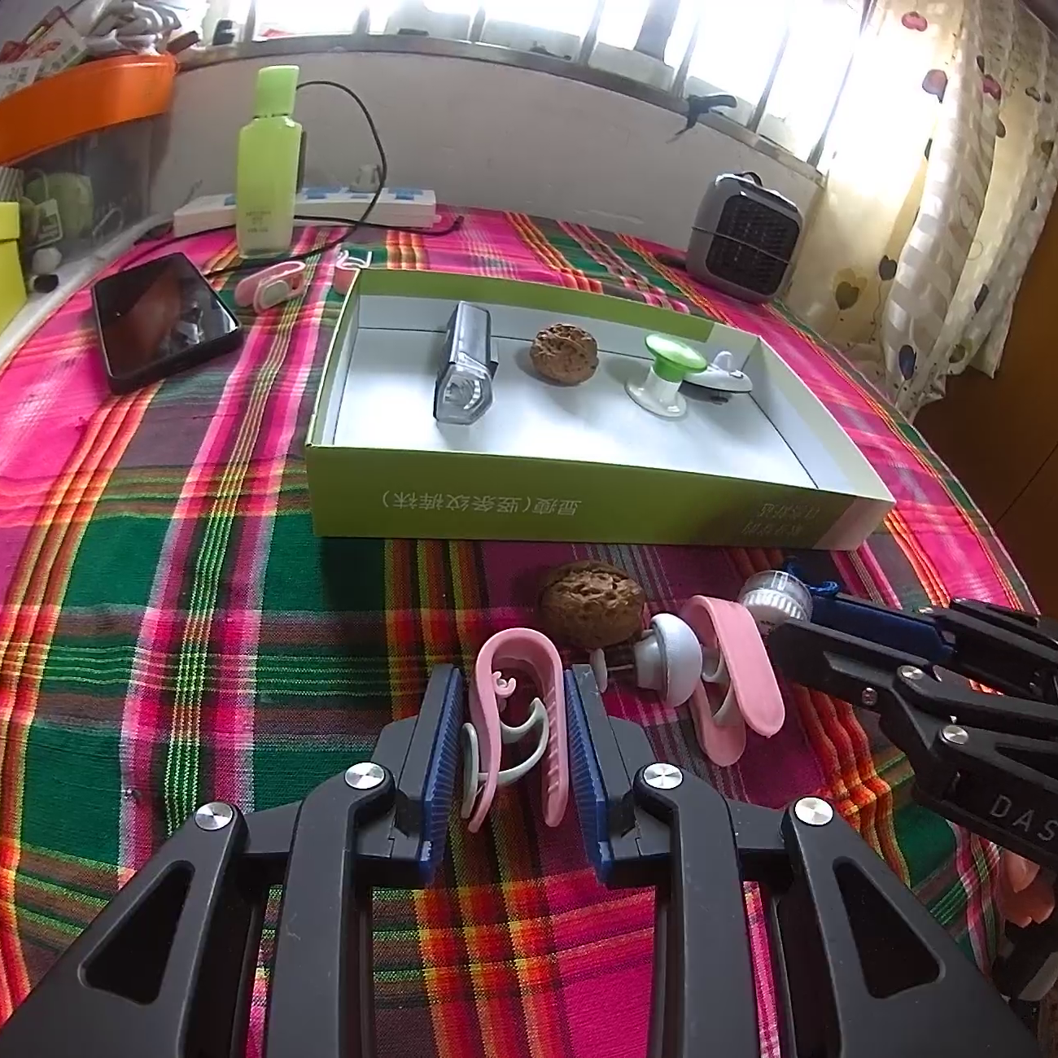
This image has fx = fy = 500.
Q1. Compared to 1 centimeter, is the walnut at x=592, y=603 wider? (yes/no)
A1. yes

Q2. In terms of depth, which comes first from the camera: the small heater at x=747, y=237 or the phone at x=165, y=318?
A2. the phone

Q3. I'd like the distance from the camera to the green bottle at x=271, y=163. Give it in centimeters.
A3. 24 centimeters

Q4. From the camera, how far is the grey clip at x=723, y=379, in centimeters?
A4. 24 centimeters

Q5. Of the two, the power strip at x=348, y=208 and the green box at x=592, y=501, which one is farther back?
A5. the power strip

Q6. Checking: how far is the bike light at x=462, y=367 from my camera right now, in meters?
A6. 0.18 meters

